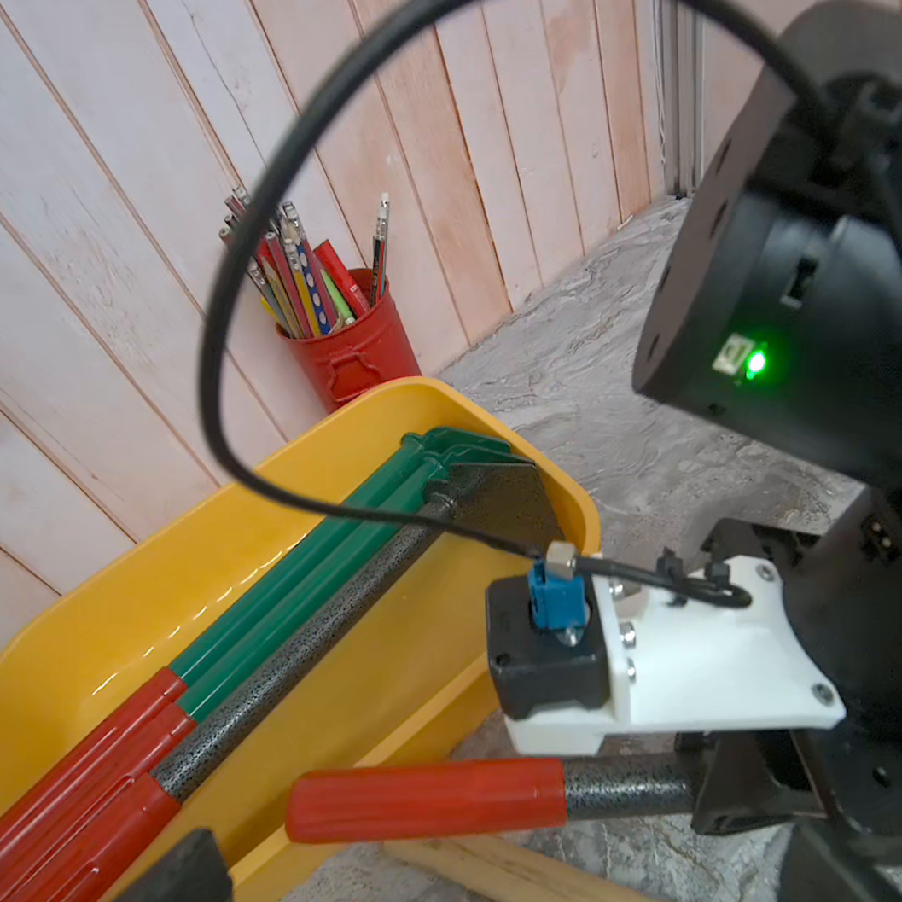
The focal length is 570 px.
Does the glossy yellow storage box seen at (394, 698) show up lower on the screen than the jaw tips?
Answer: no
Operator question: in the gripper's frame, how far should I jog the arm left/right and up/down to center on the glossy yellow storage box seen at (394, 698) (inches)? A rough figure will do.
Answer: left 3, then down 6
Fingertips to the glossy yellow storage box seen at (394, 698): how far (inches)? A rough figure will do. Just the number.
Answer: 11
